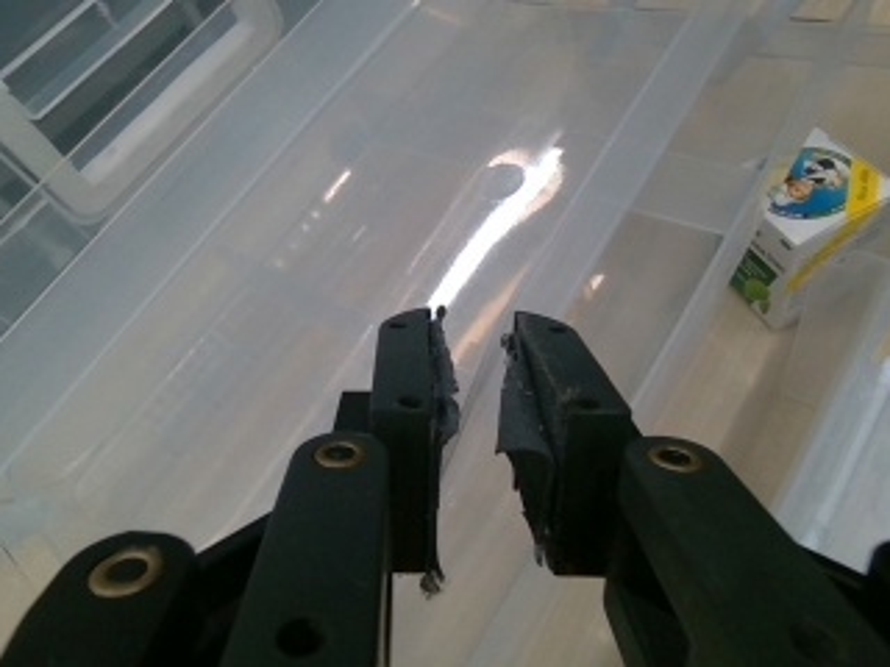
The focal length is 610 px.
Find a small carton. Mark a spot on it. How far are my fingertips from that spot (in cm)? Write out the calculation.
Where the fingertips would meet: pixel (474, 373), depth ~ 11.4 cm
Small carton: pixel (827, 198), depth ~ 23.0 cm
Ahead = object depth - fingertip depth = 23.0 - 11.4 = 11.6 cm
Right of the fingertips ~ 14.6 cm
Down from the fingertips ~ -5.9 cm
Distance = sqrt(ahead**2 + right**2 + down**2) = sqrt(11.6**2 + 14.6**2 + (-5.9)**2) = 19.6 cm
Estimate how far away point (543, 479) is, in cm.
8.2
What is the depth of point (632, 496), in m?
0.069
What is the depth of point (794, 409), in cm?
25.7
